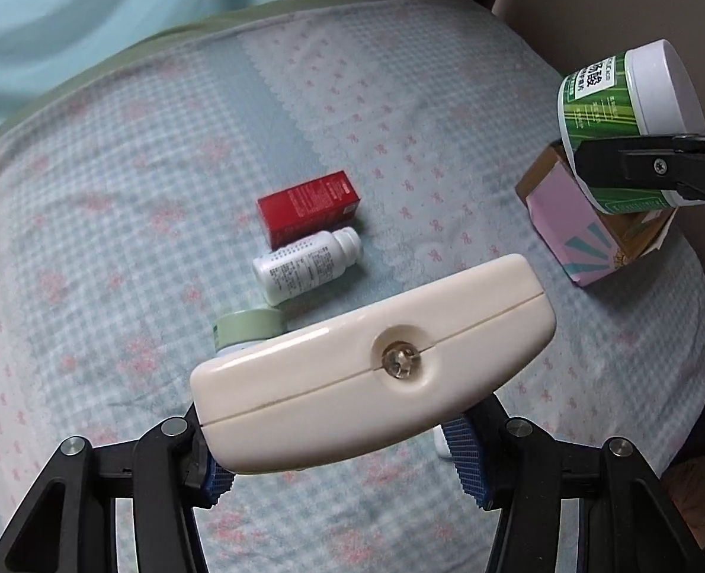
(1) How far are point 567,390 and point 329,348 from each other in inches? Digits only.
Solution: 16.4
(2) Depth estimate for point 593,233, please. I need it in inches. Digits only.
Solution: 14.1
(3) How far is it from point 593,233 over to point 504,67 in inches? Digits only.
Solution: 15.6
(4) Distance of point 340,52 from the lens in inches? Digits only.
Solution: 19.6
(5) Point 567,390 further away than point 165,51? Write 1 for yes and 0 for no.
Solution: 0
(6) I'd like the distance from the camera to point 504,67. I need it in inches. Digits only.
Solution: 21.7
